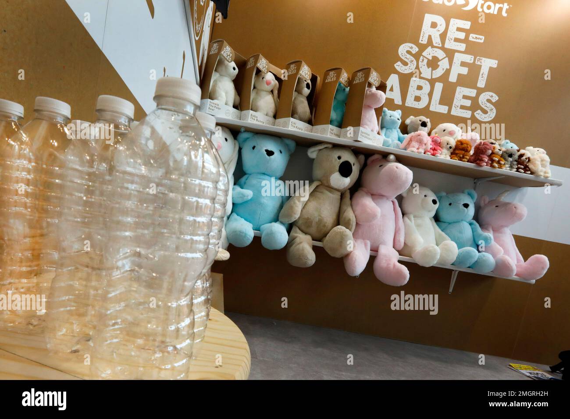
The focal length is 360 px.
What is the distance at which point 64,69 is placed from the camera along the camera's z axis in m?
0.56

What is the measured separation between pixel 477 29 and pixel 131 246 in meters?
2.84

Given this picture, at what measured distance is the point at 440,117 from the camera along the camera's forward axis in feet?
8.20

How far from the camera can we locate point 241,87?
2.17 metres

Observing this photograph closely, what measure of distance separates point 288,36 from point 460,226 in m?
1.66

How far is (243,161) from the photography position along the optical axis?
218 centimetres

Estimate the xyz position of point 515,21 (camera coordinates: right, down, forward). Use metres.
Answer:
(1.58, -1.29, 2.47)

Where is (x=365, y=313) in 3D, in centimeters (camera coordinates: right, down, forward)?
(56, 72, 249)

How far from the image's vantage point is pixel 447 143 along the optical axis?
2.20 meters

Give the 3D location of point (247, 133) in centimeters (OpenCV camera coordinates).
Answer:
(-22, -45, 214)

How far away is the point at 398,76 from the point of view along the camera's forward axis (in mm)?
2459

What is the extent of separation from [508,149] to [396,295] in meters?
1.17

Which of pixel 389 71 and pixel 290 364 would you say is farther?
pixel 389 71

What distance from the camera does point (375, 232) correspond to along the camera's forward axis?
2.16 m

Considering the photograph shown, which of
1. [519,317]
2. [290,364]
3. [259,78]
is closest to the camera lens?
[290,364]

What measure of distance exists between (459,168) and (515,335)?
1.31m

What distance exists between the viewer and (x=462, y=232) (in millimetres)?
2299

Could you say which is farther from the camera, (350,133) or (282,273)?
(282,273)

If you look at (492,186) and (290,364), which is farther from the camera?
(492,186)

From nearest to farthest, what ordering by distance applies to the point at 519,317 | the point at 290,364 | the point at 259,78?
1. the point at 290,364
2. the point at 259,78
3. the point at 519,317

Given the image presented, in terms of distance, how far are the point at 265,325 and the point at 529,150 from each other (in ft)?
6.74

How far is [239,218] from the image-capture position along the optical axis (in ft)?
6.68
